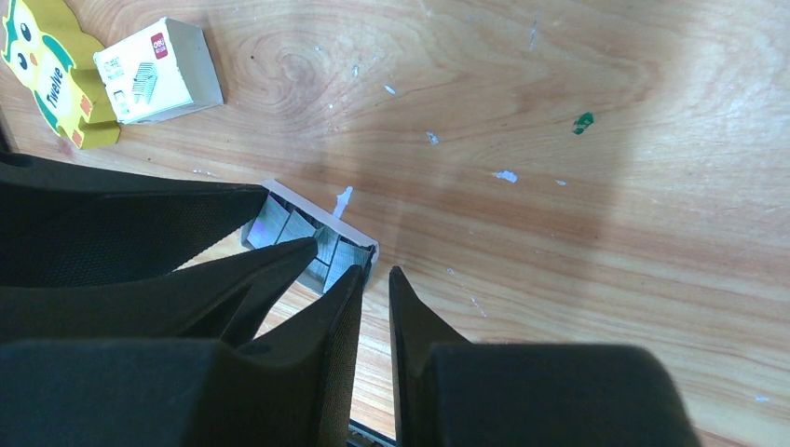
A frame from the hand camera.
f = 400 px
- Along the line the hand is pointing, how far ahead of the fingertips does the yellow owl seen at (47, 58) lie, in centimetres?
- 10.0cm
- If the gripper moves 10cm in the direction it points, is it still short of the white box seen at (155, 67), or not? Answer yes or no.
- no
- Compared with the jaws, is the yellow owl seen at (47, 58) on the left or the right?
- left
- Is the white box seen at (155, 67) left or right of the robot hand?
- left
